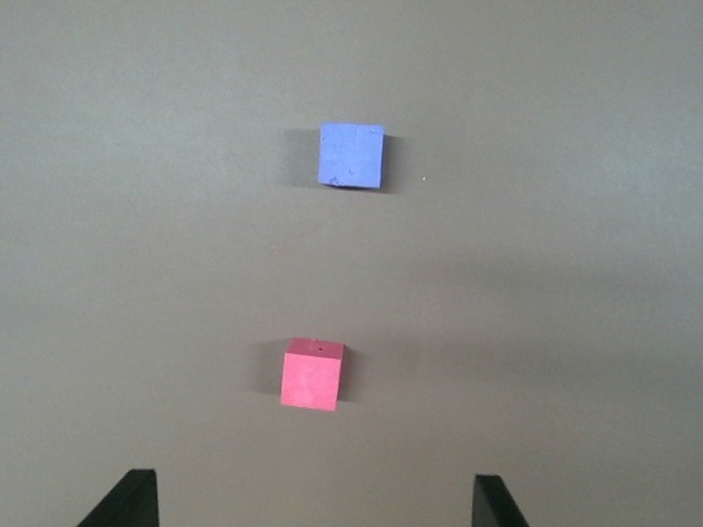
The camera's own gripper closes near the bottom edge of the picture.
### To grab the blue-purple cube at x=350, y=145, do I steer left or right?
right

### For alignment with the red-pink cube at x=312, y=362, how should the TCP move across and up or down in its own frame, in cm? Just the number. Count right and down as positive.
(-2.9, 3.6)

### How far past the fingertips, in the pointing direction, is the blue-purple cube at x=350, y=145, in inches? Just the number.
14.7

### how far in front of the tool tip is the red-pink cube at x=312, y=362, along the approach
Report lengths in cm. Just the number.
40.2

